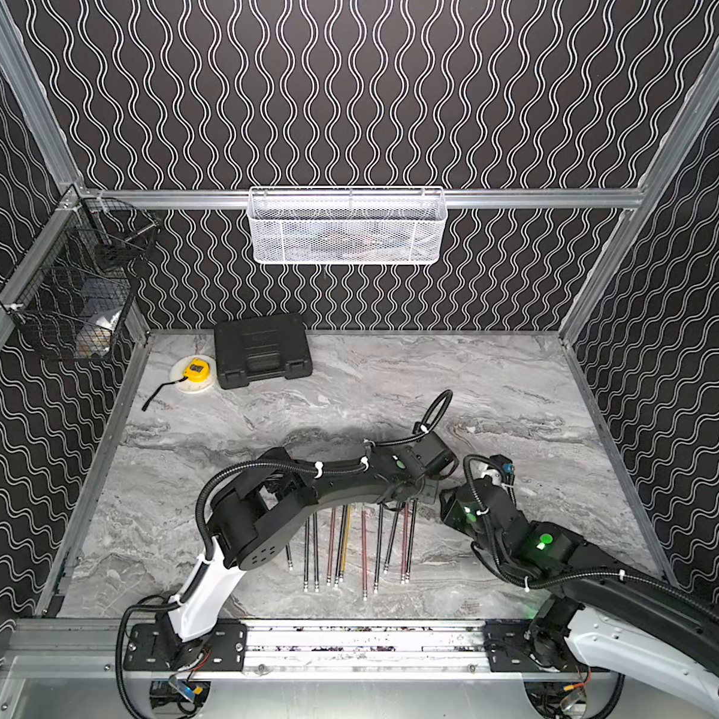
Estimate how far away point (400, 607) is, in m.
0.801
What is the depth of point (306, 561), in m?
0.850
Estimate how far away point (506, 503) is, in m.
0.623
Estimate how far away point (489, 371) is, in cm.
115.7
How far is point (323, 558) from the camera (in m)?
0.856
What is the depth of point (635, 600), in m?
0.510
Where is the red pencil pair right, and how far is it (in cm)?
(407, 512), 91.2 cm
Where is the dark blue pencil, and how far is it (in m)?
(341, 534), 0.879 m
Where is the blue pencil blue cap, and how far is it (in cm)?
(380, 522), 89.7 cm
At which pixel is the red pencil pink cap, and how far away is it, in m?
(334, 511), 0.910 m
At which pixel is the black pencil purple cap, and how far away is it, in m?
(411, 507), 0.917 m
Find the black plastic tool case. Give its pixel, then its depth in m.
(246, 349), 1.118 m
